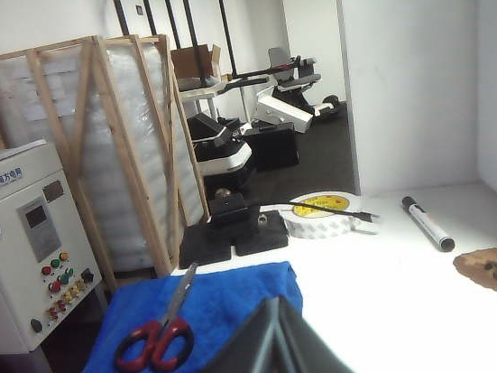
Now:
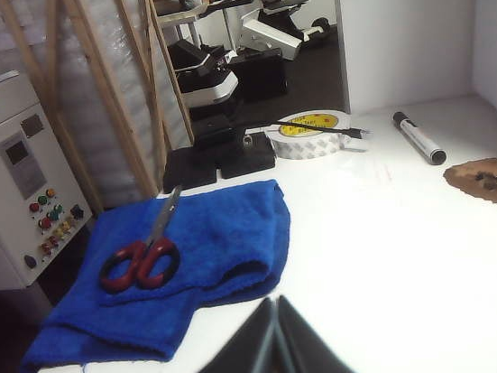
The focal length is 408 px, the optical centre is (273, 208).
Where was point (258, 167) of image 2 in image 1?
[272, 246]
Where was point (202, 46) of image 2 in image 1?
[219, 119]
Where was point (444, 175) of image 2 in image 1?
[453, 263]
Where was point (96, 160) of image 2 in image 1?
[110, 224]
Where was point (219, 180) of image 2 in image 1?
[234, 257]
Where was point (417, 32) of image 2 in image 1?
[422, 123]
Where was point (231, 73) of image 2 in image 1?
[245, 144]
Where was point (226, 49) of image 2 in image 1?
[242, 121]
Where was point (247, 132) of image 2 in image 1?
[261, 210]
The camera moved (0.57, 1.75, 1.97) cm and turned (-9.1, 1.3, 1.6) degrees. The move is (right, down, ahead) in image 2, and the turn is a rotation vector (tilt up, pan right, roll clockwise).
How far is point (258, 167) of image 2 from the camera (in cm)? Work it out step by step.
Match in image 1: (272, 246)
Lens distortion: small
Without the rotation = (272, 246) rotated by (9.1, -1.3, -1.6) degrees = (263, 181)
Shift in y = 181 − 167 = 14 px
Pixels from centre = 181 − 208 = -27 px
Depth = (focal length × move down − pixels from centre × move ahead) / shift = (408 × 1.75 − (-27) × 1.97) / 14 = (714 − (-53.19)) / 14 = 767.19 / 14 = 54.8 cm
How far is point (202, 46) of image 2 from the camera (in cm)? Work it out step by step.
Match in image 1: (219, 119)
Lens distortion: small
Without the rotation = (219, 119) rotated by (9.1, -1.3, -1.6) degrees = (203, 49)
Shift in y = 49 − 46 = 3 px, too small to triangulate
Depth by eye ≈ 349.2 cm
